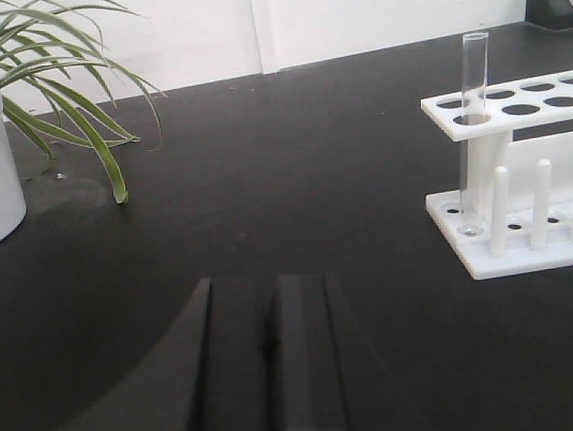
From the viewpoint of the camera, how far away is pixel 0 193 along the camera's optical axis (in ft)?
1.62

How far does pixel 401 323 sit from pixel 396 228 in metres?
0.11

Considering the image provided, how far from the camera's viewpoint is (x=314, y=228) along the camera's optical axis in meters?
0.44

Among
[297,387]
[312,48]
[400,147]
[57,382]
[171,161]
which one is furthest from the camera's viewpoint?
[312,48]

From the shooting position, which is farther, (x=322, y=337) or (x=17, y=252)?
(x=17, y=252)

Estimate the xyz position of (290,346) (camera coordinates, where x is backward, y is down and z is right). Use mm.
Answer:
(-89, 22, 1)

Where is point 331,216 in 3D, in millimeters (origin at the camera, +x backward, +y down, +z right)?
(-459, 1, 39)

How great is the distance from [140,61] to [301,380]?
0.84 m

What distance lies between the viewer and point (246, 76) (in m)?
0.86

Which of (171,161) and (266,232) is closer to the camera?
(266,232)

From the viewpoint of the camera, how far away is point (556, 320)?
12.82 inches

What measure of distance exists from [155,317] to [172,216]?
14.5cm

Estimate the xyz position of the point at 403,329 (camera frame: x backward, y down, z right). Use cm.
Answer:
(-33.4, 7.0, 7.2)

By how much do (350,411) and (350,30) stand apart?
2.820 ft

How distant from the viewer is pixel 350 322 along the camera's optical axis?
3.86 inches

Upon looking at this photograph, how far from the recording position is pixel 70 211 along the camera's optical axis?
0.54 meters

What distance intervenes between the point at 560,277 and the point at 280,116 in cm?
41.3

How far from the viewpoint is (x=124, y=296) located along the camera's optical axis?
40.0 centimetres

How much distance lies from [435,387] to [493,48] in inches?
25.37

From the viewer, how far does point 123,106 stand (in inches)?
32.44

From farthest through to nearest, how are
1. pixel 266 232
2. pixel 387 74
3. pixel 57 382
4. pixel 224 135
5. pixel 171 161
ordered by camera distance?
1. pixel 387 74
2. pixel 224 135
3. pixel 171 161
4. pixel 266 232
5. pixel 57 382

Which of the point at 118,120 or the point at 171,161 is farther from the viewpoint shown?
the point at 118,120

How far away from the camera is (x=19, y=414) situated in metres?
0.32
